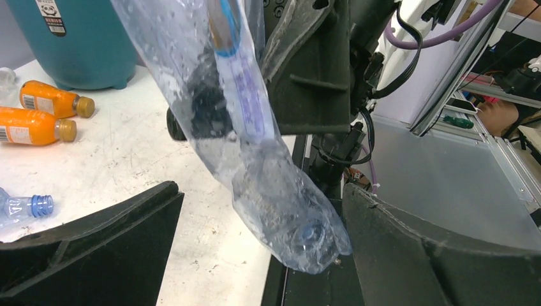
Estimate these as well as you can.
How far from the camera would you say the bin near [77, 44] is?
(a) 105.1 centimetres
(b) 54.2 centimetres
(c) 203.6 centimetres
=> b
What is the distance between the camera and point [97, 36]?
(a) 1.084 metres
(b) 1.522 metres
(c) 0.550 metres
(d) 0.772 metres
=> c
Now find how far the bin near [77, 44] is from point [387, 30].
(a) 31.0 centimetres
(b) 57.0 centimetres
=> b
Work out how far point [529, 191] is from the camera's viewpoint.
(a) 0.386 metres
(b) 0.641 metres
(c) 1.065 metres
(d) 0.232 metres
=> b
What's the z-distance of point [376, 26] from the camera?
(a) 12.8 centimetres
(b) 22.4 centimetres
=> b
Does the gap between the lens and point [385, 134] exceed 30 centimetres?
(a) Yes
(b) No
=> a
